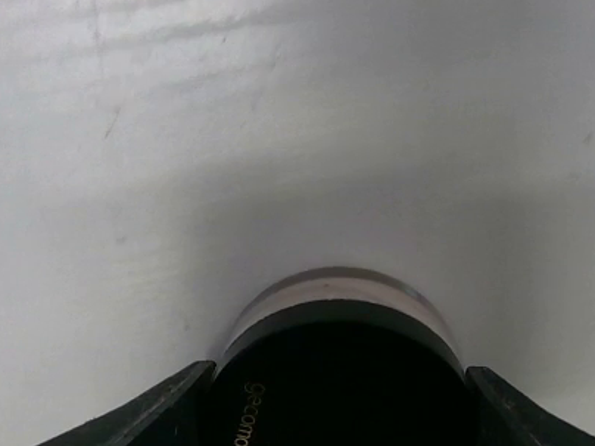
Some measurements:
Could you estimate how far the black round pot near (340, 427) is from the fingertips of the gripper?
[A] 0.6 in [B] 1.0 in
B
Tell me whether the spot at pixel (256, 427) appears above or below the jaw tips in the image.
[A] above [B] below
B
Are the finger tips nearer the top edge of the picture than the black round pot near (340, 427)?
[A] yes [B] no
A
